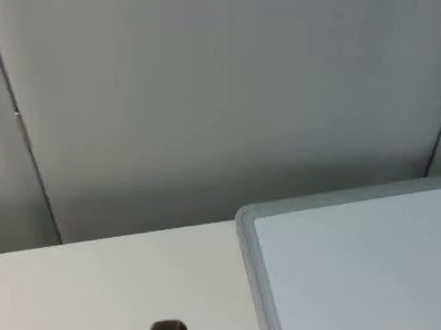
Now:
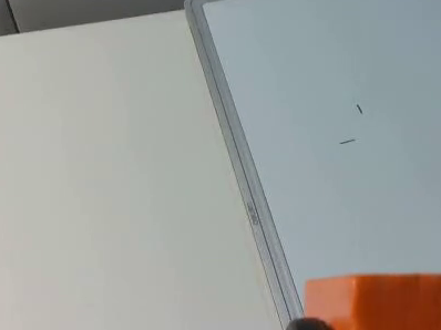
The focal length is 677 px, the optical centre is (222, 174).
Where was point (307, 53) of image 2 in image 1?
[371, 297]
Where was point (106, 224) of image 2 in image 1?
out of view
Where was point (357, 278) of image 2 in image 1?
out of view
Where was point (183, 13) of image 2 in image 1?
[233, 227]
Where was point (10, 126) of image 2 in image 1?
out of view
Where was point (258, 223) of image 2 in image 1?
out of view
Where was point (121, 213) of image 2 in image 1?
out of view
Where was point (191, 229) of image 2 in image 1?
out of view
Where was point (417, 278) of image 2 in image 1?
out of view
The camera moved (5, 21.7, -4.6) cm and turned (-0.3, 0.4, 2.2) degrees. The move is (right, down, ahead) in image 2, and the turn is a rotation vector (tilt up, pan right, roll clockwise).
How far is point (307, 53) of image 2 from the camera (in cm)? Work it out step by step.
Match in image 1: (371, 297)
Lens distortion: small
With the camera's turn undone = (371, 297) rotated by (0.3, -0.4, -2.2) degrees = (370, 287)
Shift in y = 287 - 53 = 234 px
Pixels from centre = 287 - 174 = 113 px
Depth = (focal length · move down - pixels from centre · move ahead) / shift = (677 · 21.7 - 113 · (-4.6)) / 234 = (14690.9 - (-519.8)) / 234 = 15210.7 / 234 = 65.0 cm
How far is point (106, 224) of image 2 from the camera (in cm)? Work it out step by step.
Match in image 1: out of view, so can't triangulate
Depth ≈ 53.6 cm
